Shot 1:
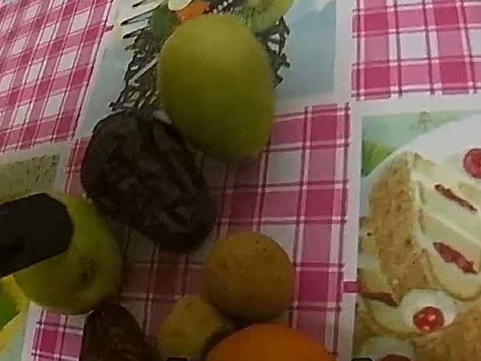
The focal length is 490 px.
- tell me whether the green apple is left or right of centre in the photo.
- Left
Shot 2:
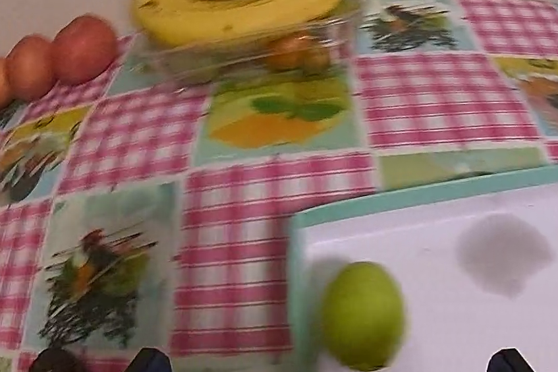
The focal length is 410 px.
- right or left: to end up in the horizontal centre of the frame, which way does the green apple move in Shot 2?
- Left
